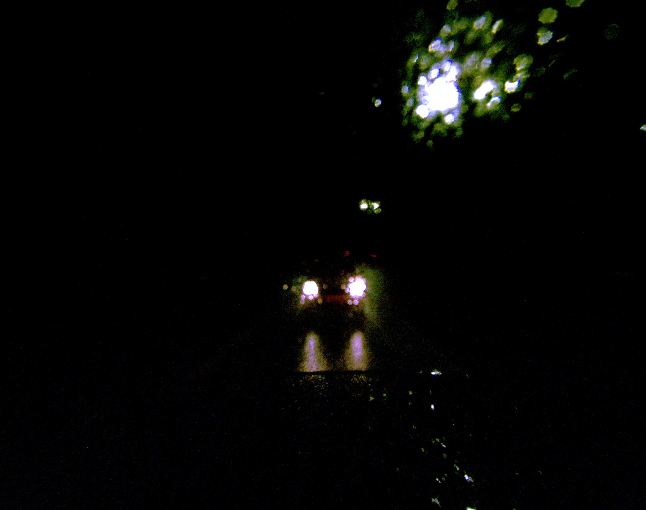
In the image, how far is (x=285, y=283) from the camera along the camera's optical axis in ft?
43.4

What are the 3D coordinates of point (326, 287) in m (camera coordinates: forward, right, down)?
(5.45, 0.06, 0.71)

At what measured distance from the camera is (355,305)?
545 cm

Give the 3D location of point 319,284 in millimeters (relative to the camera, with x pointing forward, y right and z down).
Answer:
(5980, -120, 715)

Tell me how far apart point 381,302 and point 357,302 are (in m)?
2.37

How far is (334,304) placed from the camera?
537 cm

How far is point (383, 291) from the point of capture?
943 centimetres

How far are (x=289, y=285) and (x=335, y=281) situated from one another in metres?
7.43

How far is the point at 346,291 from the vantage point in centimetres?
566

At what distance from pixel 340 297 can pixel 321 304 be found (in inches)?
19.0

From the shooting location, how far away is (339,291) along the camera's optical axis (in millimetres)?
5479

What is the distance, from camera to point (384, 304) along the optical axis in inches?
284

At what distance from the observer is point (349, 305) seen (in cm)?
541

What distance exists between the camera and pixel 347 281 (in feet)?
19.7

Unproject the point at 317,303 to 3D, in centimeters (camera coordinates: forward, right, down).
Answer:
(558, -17, 113)

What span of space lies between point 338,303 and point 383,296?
11.8ft
